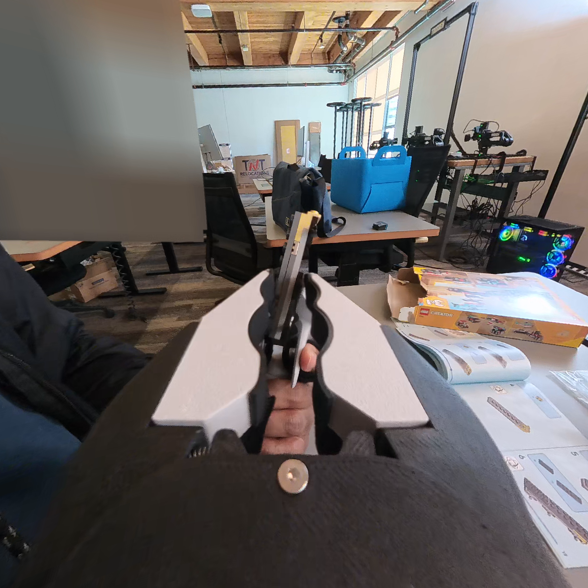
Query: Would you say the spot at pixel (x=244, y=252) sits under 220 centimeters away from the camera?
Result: Yes.
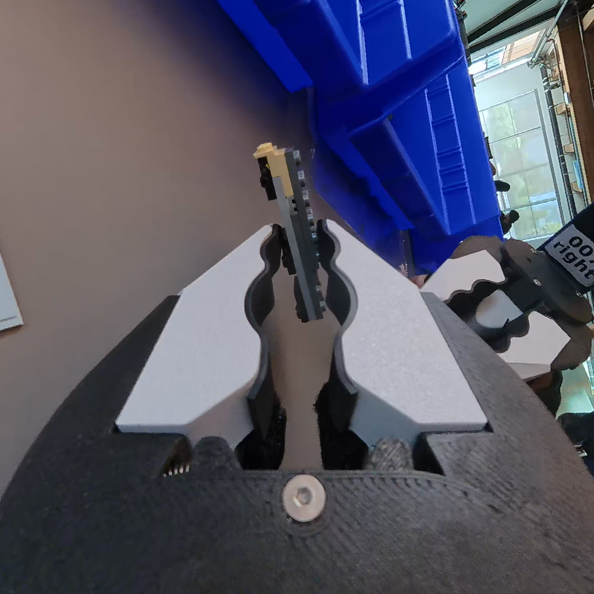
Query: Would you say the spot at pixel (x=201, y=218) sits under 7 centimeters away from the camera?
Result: No.
